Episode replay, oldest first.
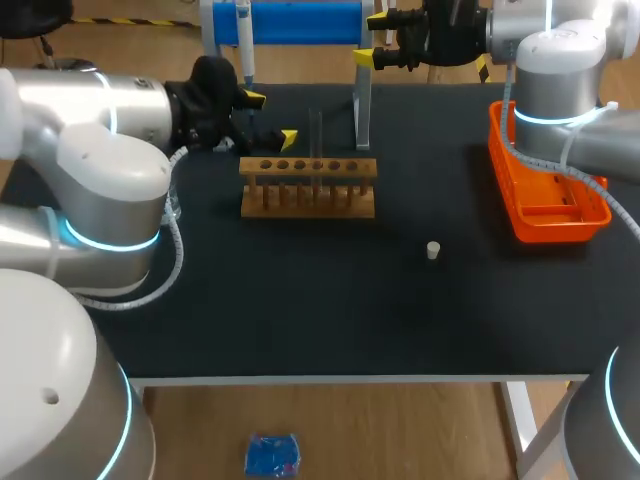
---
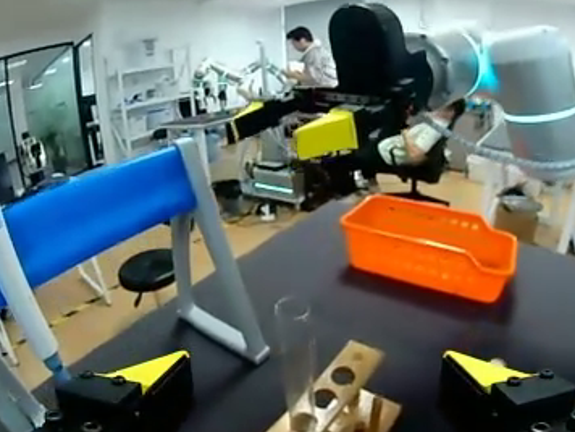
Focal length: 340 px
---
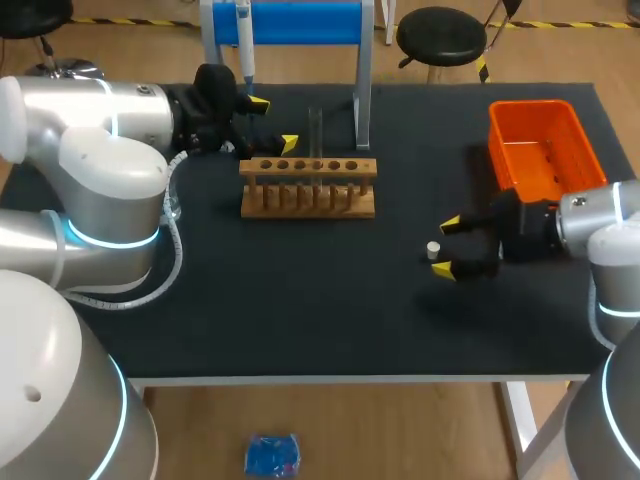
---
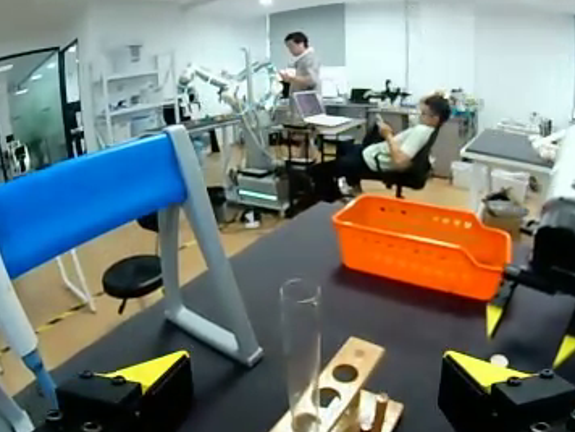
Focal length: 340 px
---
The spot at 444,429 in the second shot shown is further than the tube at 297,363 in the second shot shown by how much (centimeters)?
With the tube at 297,363 in the second shot shown set to zero depth, the spot at 444,429 in the second shot shown sits at 8.9cm.
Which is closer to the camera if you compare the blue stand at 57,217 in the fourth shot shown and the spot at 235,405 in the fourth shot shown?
Of the blue stand at 57,217 in the fourth shot shown and the spot at 235,405 in the fourth shot shown, the shallower in depth is the blue stand at 57,217 in the fourth shot shown.
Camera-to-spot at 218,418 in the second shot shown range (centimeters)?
The spot at 218,418 in the second shot shown is at a depth of 32.7cm.
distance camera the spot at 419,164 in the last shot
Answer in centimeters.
The distance from the camera to the spot at 419,164 in the last shot is 225.5cm.
